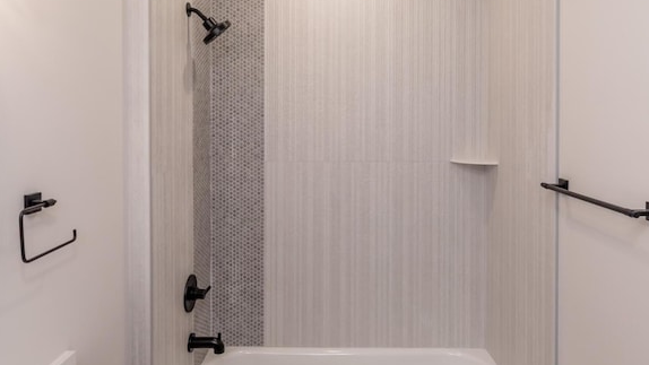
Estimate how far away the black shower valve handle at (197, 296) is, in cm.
236.9
